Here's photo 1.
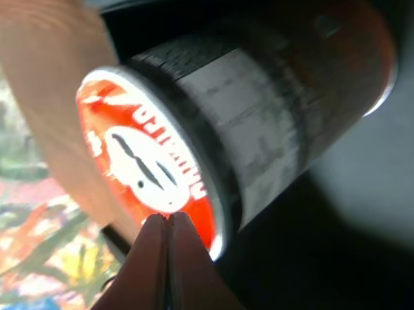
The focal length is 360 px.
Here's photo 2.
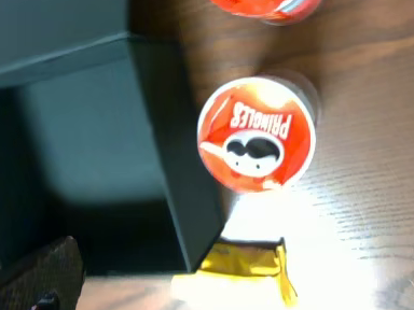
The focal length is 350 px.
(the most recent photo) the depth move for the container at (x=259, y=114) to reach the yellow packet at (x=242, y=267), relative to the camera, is farther
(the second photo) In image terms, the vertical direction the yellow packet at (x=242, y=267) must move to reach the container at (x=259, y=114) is up.
